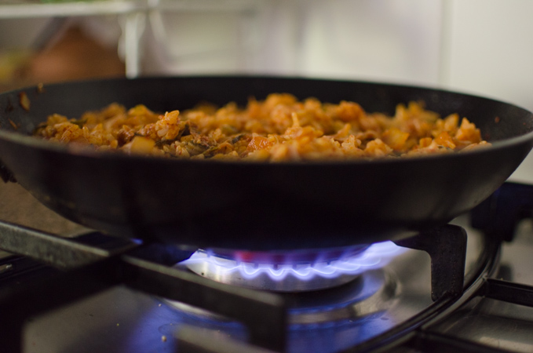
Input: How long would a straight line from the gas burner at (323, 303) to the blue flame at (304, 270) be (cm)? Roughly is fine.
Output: Roughly 2 centimeters in a straight line.
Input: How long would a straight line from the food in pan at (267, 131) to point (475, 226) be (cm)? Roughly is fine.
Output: Roughly 14 centimeters in a straight line.
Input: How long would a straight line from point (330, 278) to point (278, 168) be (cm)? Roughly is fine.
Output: Roughly 11 centimeters in a straight line.
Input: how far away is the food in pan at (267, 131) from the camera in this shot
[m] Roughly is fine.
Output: That's 0.42 meters.
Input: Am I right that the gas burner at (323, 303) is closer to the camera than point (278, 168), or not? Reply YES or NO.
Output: NO
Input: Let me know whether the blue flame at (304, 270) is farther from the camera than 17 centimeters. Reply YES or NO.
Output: YES
